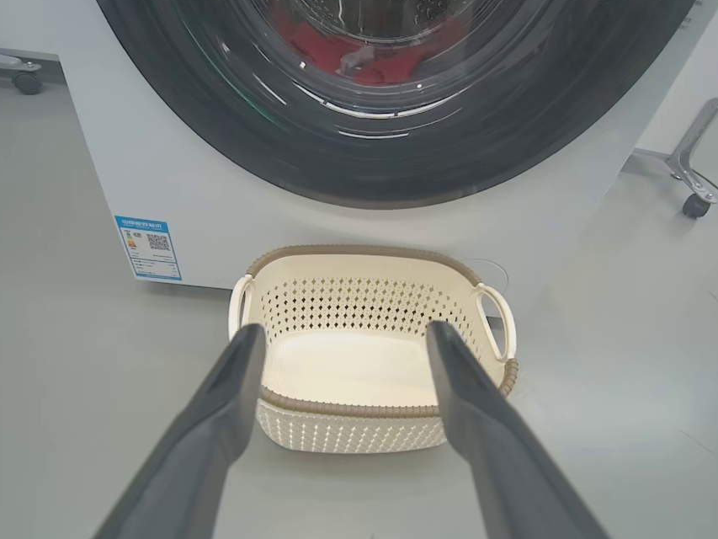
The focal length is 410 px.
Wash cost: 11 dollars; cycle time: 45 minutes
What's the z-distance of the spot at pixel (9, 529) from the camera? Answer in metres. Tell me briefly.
0.324 m from the camera.
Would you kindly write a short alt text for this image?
A robot gripper above a cream laundry basket beside a front-loading washing machine.
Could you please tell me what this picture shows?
The picture shows a gripper reaching towards an empty cream basket on the floor in front of a white washing machine.
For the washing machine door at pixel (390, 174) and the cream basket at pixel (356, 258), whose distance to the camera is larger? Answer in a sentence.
The cream basket sits farther back.
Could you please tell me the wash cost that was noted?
The wash cost noted is 11 dollars.
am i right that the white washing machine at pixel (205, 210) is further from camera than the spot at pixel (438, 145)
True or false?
true
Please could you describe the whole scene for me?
A white front-loading machine with a large dark round door stands on a smooth grey floor, with something red visible through the glass. An empty cream basket with a brown rim and two handles sits in front of it, and two grey gripper fingers reach in from the bottom of the view. Metal legs with dark casters can be seen at the left and right edges.
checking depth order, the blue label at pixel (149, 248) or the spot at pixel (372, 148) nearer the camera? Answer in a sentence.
The spot at pixel (372, 148) is nearer the lens.
